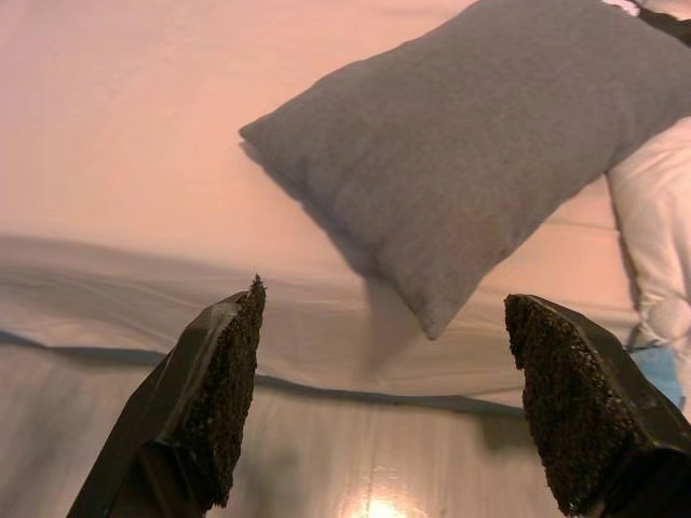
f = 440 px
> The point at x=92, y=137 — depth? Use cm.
47.0
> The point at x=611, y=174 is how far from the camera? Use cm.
44.6
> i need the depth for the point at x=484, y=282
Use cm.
38.6
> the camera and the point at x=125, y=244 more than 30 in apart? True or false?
False.
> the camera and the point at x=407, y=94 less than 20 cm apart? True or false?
False.
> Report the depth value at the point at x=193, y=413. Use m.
0.069
